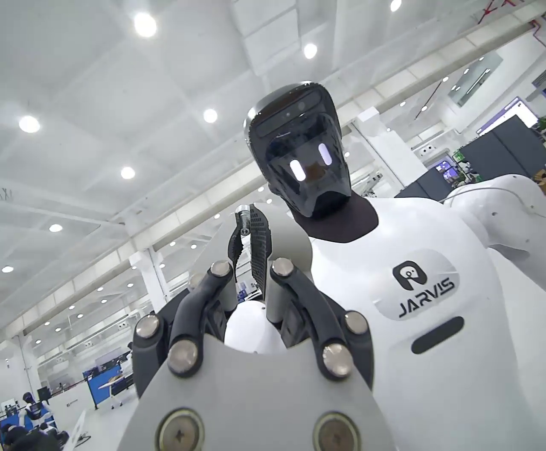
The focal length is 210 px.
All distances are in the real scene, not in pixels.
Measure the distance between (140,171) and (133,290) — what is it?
426.9 centimetres

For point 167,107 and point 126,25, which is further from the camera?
point 167,107

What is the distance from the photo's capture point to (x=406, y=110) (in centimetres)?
507.7

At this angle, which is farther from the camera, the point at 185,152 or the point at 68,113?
the point at 185,152

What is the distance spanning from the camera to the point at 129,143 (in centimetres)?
327.4

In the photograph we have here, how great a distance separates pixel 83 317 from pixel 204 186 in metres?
5.539

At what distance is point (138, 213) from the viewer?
4.730 meters

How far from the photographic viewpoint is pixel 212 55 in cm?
272.1

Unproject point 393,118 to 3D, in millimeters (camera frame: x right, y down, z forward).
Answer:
(3449, -2589, 5051)

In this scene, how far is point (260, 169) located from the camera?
1.179 feet

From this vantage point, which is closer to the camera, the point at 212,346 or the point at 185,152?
the point at 212,346

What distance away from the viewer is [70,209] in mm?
3840

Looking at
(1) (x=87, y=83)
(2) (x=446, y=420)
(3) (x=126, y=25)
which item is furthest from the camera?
(1) (x=87, y=83)

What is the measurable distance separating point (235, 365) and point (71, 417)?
23.564 ft

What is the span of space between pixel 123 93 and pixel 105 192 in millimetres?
2042

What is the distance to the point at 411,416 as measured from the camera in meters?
0.199

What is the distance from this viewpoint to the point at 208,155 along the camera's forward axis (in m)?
4.179

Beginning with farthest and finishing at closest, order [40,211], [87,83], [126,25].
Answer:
[40,211]
[87,83]
[126,25]

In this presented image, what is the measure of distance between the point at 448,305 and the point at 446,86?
7.375 metres

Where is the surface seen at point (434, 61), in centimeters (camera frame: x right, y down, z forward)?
(398.5, -358.9, 419.3)

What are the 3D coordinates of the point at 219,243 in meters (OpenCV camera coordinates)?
(-0.022, 0.013, 0.105)

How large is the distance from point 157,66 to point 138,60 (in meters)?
0.217

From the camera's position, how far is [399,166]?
12.811ft
